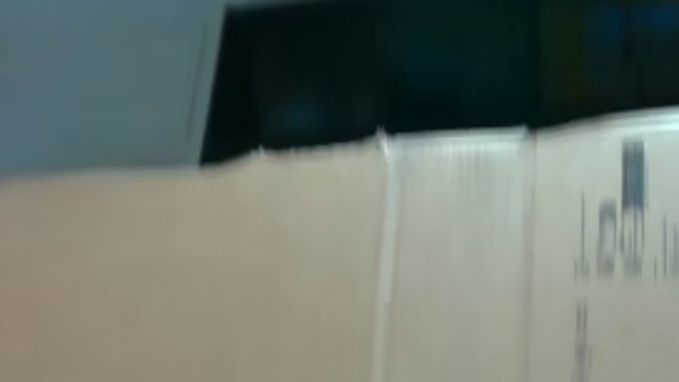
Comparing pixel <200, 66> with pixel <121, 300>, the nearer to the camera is pixel <121, 300>.
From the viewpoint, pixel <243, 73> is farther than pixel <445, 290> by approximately 253.7 cm.
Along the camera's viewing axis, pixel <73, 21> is 377.8 cm out.
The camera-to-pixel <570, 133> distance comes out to 75.3 cm.
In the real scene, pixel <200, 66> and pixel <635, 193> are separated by 279.4 cm, point to point.
